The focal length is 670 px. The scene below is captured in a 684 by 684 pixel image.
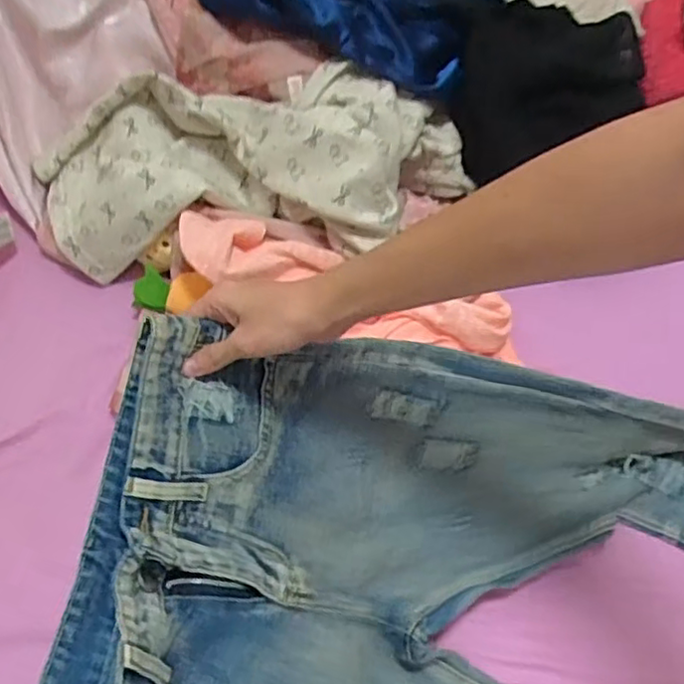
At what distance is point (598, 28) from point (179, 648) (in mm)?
798

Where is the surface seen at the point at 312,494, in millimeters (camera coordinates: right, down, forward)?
(-24, 125, 544)

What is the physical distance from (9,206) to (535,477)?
2.149 ft

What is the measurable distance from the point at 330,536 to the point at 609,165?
364 millimetres

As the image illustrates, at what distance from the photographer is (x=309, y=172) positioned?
0.668m

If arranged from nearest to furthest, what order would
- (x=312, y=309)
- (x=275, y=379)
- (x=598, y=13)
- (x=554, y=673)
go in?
(x=312, y=309) < (x=275, y=379) < (x=554, y=673) < (x=598, y=13)

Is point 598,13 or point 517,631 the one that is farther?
point 598,13

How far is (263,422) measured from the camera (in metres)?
0.519

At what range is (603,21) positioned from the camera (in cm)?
81.6

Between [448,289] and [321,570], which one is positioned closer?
[448,289]

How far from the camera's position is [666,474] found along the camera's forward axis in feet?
2.204

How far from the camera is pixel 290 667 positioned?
494mm

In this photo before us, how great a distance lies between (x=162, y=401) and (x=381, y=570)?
0.832 feet

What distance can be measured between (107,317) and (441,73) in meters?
0.454

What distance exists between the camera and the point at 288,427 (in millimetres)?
533

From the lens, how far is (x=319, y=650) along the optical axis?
1.694 feet

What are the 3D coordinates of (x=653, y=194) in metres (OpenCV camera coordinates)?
(0.152, -0.072, 0.326)

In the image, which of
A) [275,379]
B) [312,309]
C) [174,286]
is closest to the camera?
[312,309]

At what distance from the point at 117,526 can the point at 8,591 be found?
0.242m

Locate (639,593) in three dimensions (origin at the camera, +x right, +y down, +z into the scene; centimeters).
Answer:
(28.7, 24.2, 64.3)

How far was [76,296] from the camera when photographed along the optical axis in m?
0.744

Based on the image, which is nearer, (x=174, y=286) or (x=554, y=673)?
(x=554, y=673)

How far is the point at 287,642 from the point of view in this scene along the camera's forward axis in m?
0.502
